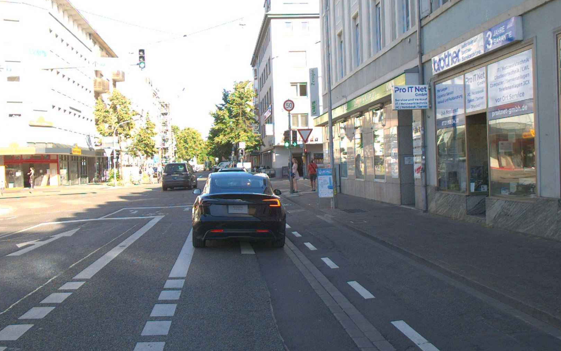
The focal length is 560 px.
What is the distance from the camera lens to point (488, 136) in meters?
14.8

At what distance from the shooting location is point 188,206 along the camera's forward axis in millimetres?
23363

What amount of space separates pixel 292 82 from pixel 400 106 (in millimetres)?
43816

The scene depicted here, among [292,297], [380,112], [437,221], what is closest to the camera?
[292,297]

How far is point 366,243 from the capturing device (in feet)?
36.0

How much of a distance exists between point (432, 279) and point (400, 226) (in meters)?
5.58

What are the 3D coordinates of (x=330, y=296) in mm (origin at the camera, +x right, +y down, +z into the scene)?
(607, 1413, 6866)

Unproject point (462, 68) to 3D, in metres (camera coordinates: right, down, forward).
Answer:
(4.19, -2.34, 12.94)

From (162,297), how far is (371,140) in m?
15.1

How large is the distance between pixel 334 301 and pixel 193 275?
2475 mm

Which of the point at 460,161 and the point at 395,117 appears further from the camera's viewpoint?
the point at 395,117

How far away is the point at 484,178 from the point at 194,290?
9.32m

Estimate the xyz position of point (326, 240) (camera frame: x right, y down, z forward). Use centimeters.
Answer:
(96, 129, 1170)

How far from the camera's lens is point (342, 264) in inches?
352

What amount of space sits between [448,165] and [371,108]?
229 inches

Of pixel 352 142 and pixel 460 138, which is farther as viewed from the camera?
pixel 352 142

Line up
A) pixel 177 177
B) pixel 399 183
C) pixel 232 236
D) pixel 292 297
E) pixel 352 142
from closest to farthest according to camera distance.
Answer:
1. pixel 292 297
2. pixel 232 236
3. pixel 399 183
4. pixel 352 142
5. pixel 177 177

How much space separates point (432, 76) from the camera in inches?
582

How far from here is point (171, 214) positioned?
19648 mm

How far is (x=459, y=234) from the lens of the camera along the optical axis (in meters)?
11.1

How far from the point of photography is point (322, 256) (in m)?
9.98

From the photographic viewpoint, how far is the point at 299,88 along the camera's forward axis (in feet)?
207

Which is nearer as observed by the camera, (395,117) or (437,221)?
(437,221)
